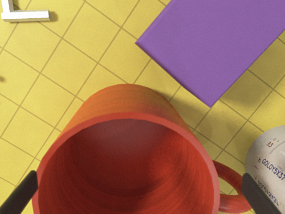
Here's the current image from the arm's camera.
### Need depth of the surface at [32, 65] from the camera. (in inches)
7.4 inches.

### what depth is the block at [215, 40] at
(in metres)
0.127 metres.

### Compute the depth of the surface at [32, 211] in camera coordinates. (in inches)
8.5 inches.

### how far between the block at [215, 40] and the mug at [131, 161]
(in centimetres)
12.0 centimetres.

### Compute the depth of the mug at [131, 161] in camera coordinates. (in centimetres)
20.7 centimetres.

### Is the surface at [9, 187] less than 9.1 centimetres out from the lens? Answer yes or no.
No.

